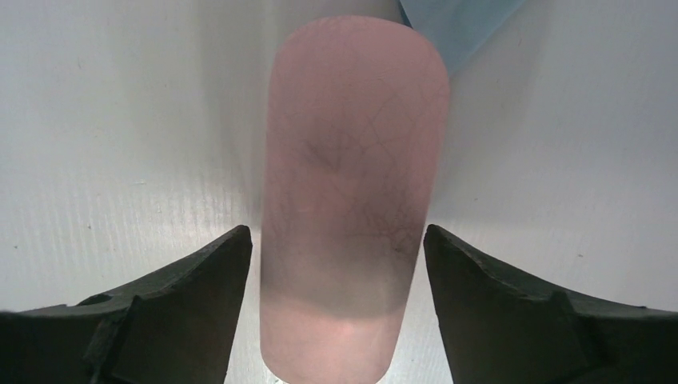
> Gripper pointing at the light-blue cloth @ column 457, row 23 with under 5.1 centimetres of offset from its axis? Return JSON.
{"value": false}
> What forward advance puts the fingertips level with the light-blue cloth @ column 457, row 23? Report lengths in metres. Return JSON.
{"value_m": 0.042}
